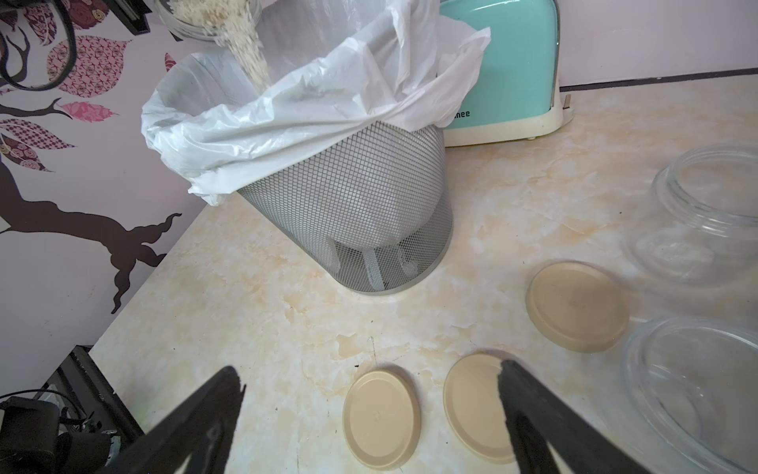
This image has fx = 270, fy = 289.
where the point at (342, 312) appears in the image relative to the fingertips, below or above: above
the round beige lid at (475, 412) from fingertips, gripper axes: 10 centimeters right, 17 centimeters down and 9 centimeters forward
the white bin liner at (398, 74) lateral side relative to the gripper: right
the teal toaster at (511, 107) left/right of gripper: right
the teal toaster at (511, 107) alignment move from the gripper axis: 20 centimeters right and 6 centimeters up
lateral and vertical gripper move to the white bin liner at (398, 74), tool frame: 2 centimeters right and 9 centimeters up
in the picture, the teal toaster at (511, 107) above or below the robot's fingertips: above
